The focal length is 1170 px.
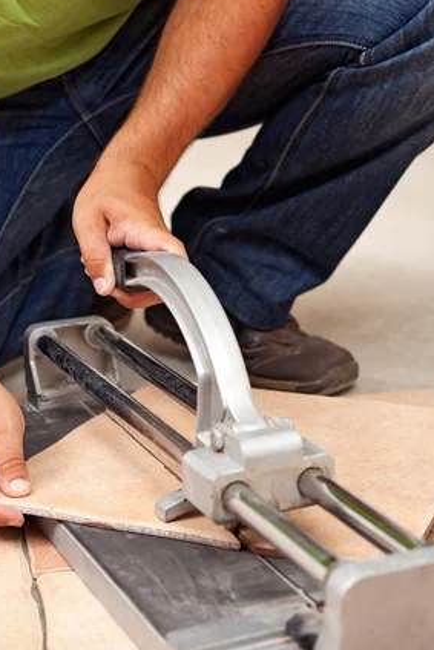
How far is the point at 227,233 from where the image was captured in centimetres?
185

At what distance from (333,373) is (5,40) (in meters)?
0.68

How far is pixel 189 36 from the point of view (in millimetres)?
1546

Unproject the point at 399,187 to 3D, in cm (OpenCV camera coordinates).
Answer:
(55, -41, 352)

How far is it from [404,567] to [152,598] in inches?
11.5

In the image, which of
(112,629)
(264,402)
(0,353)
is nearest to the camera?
(112,629)

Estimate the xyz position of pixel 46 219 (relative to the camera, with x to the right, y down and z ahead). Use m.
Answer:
(-0.27, -0.17, 1.86)

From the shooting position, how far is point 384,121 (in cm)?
169

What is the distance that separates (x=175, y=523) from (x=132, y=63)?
2.88ft

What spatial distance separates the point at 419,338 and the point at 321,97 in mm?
556

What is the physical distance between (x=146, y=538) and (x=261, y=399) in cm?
45

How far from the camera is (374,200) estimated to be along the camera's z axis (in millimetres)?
1796

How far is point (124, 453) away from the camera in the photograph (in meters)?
1.39

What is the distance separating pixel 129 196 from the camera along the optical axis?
1.35m

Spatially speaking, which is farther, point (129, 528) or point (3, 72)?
point (3, 72)

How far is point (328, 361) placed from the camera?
181 cm

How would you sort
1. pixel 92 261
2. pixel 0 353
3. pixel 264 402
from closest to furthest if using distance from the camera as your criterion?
pixel 92 261 < pixel 264 402 < pixel 0 353

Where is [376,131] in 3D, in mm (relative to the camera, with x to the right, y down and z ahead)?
(231, -281, 1702)

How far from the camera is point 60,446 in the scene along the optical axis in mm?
1403

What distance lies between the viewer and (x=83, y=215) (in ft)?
4.35

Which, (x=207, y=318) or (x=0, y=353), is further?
(x=0, y=353)

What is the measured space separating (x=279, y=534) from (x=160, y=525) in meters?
0.28
